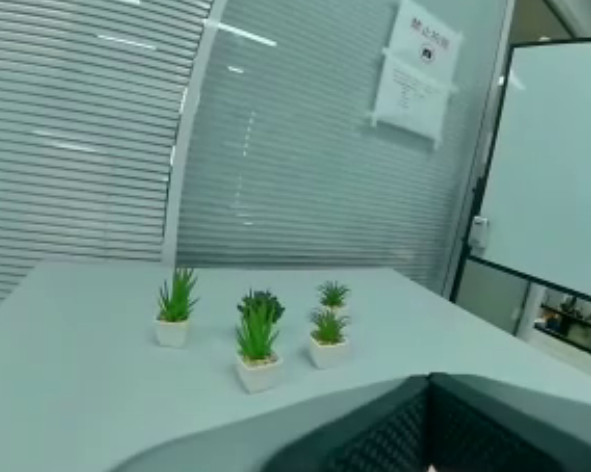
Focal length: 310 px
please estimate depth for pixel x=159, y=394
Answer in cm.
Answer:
40.0 cm.
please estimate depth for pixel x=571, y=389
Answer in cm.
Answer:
38.4 cm.
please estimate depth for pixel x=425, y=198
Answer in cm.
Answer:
115.1 cm.
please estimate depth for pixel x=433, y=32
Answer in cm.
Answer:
94.4 cm.
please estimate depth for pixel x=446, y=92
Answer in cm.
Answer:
103.0 cm.
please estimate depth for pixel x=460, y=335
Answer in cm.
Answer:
60.4 cm.
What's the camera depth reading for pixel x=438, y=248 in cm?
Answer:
124.2 cm.
